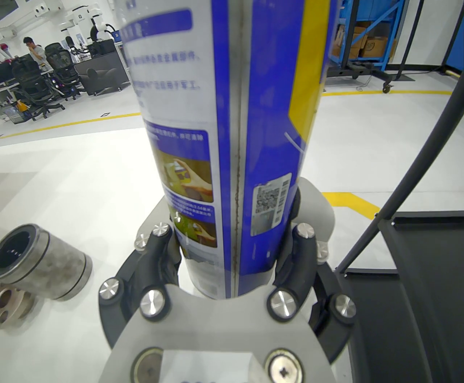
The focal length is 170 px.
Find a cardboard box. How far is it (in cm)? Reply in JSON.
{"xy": [374, 48], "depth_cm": 192.2}
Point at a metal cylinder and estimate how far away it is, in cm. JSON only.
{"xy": [39, 263], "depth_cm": 13.5}
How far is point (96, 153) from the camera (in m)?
0.350
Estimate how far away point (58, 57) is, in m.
3.289
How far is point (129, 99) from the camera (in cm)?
279.1
